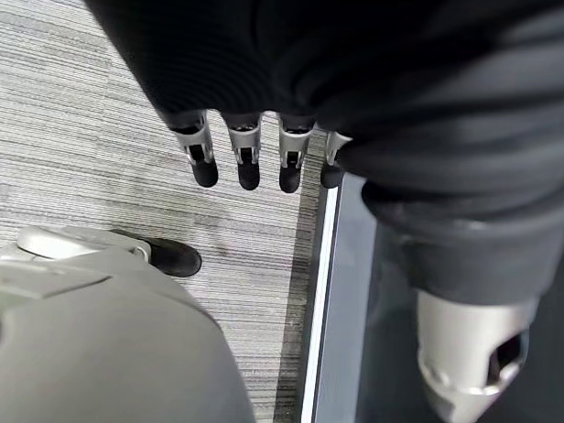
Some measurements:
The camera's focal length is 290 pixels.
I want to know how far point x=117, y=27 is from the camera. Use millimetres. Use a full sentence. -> The estimated depth of point x=117, y=27 from the camera is 71 millimetres.
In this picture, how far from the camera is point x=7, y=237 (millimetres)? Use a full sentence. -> Looking through the camera, point x=7, y=237 is about 616 millimetres away.
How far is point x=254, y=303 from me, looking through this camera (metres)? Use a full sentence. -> The range from the camera to point x=254, y=303 is 0.787 metres.
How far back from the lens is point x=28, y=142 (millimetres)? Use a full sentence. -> In camera coordinates, point x=28, y=142 has a depth of 656 millimetres.
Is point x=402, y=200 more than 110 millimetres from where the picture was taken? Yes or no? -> No.
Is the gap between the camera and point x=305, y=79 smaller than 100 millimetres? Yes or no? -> Yes.
